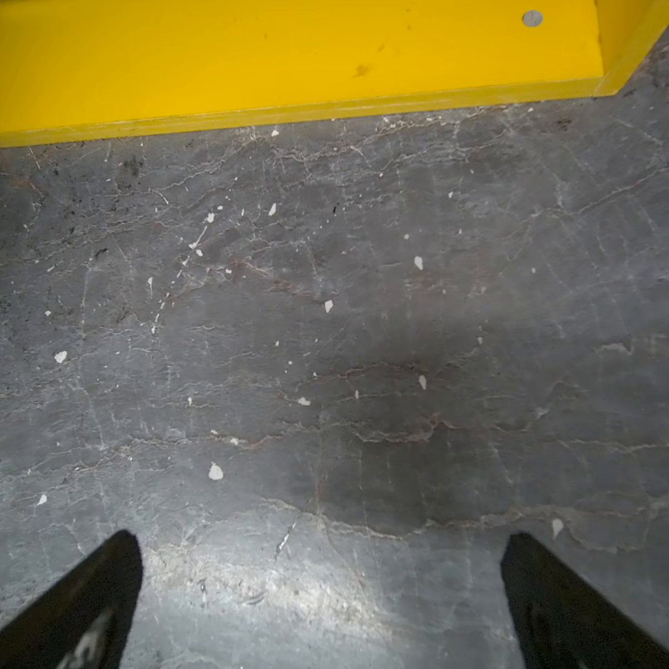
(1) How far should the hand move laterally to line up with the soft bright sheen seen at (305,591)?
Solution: About 11 millimetres to the left.
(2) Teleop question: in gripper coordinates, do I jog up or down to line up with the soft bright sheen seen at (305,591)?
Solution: You'd move down.
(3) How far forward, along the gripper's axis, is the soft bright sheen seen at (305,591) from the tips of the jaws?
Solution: Around 43 millimetres forward.
